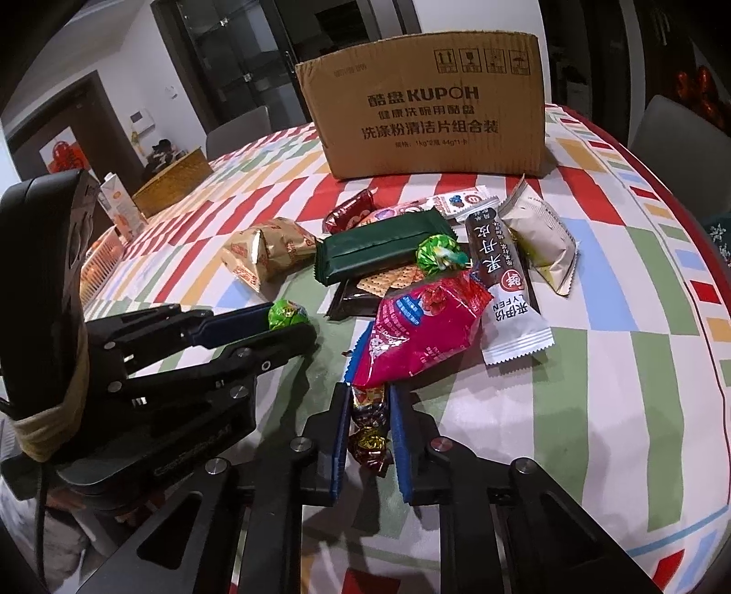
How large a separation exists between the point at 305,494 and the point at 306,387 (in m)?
0.089

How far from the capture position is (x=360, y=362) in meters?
0.117

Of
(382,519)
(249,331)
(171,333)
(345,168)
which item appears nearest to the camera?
(382,519)

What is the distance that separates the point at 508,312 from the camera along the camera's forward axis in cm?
11.2

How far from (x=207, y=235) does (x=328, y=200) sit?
0.605ft

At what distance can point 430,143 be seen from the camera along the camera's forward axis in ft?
0.764

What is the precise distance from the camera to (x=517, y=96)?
6.37 inches

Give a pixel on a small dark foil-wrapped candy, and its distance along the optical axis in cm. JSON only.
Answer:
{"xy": [368, 411], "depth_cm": 10.8}

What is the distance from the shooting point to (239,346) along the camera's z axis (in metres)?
0.120

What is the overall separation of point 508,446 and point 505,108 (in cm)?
25.6

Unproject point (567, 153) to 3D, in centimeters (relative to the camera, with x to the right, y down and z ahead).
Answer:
(25.3, -20.7, 25.0)

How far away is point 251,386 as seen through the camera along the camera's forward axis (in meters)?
0.102

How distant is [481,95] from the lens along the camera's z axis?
0.175 meters

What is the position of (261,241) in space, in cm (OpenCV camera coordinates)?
(-7.9, -5.4, 19.1)

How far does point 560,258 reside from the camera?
135 millimetres

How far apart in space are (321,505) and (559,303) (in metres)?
0.157

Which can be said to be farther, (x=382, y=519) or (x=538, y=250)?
(x=538, y=250)

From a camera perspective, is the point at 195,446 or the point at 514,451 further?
the point at 514,451

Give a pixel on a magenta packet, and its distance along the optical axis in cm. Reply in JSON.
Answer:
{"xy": [425, 329], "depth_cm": 10.9}
